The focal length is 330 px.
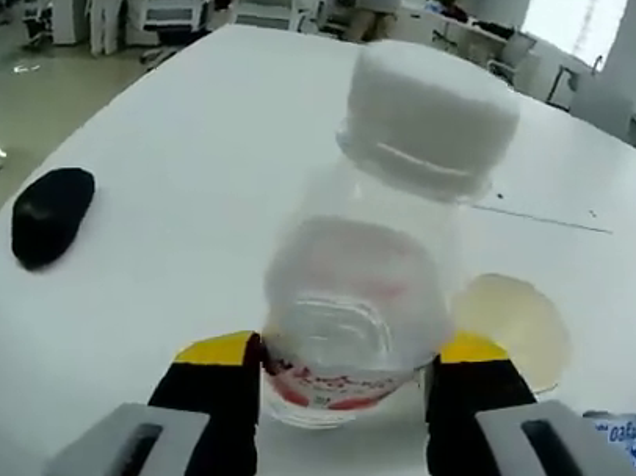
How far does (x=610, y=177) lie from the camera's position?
1.642 ft

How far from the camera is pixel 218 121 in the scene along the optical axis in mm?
353

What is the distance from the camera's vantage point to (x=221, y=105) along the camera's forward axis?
38.3 cm

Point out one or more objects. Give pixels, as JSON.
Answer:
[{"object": "clear bottle", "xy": [372, 271]}]

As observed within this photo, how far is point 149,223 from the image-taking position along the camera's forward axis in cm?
23.6

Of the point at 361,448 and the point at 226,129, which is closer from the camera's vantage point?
the point at 361,448

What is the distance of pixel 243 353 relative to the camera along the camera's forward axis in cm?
9.9

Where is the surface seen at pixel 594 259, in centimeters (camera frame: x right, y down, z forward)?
(33.4, 4.1, 30.0)

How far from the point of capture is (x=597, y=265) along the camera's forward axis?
0.958ft

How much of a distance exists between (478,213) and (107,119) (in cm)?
43.9

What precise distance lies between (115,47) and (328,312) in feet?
11.169

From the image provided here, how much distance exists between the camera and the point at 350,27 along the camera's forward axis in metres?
2.236

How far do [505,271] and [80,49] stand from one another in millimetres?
3830

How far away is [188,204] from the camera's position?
258mm

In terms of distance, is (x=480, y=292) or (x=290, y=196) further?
(x=290, y=196)

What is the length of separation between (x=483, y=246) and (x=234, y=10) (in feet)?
7.466

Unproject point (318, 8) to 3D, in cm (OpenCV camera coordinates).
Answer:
(-2.3, -188.3, 225.9)

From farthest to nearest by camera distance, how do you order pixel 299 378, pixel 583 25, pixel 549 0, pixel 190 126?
pixel 549 0, pixel 583 25, pixel 190 126, pixel 299 378
